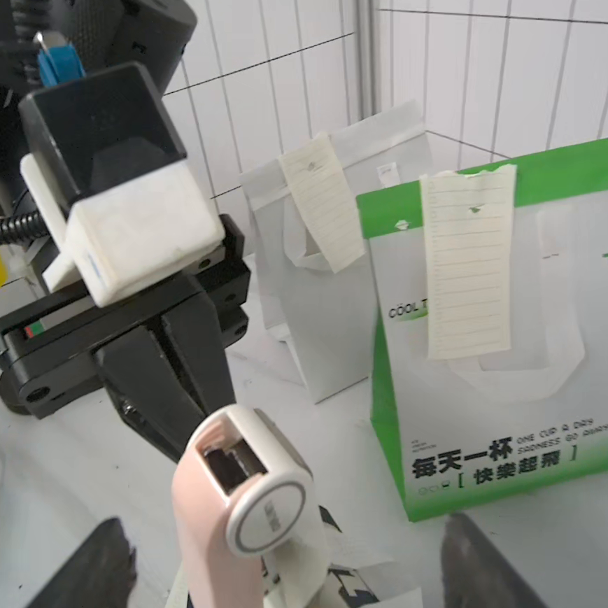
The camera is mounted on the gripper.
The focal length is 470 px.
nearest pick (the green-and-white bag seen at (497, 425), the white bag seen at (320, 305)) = green-and-white bag
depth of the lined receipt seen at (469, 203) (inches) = 13.7
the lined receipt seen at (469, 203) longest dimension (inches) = 5.0
